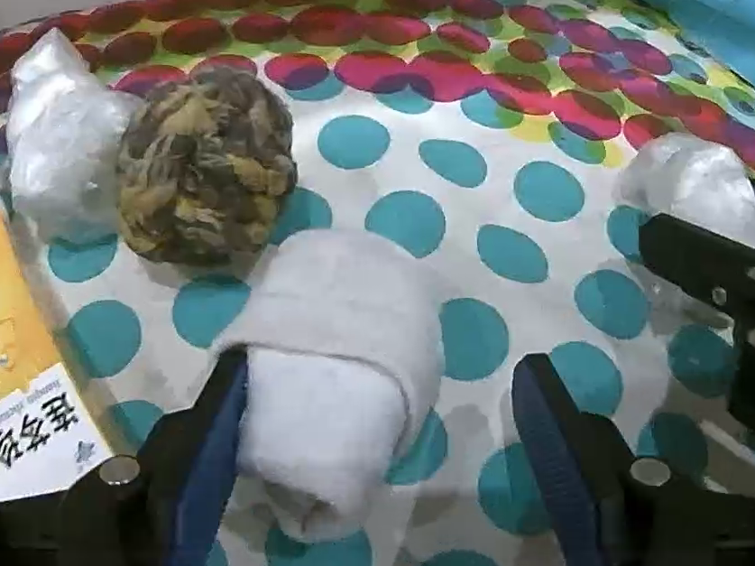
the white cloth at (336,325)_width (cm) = 4.7
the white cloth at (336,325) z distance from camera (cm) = 11.5
